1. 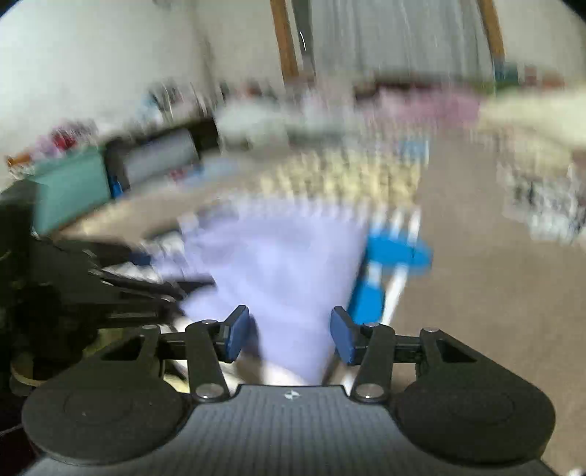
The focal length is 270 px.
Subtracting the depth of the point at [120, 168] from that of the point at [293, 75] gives 58 cm.
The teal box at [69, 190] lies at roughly 89 cm from the camera.
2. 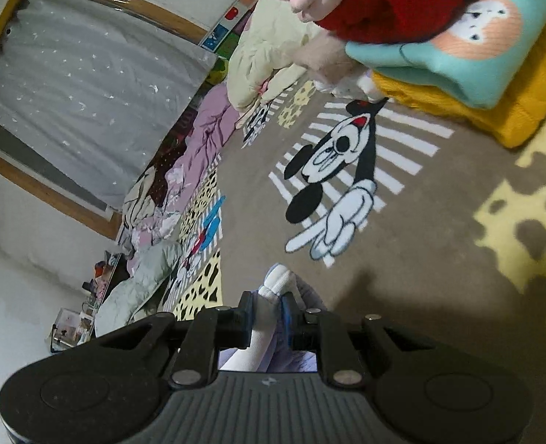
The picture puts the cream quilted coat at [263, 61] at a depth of 72 cm.
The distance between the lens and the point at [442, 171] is 18 cm.
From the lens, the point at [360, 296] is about 20 cm away.
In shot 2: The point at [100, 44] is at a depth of 106 cm.
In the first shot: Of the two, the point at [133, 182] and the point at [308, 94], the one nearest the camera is the point at [133, 182].
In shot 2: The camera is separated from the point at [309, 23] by 52 cm.
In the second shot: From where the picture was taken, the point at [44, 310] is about 146 cm away.
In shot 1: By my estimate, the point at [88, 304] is 13 cm from the camera.
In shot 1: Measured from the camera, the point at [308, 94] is 142 cm away.
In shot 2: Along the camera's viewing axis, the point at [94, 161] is 137 cm out.
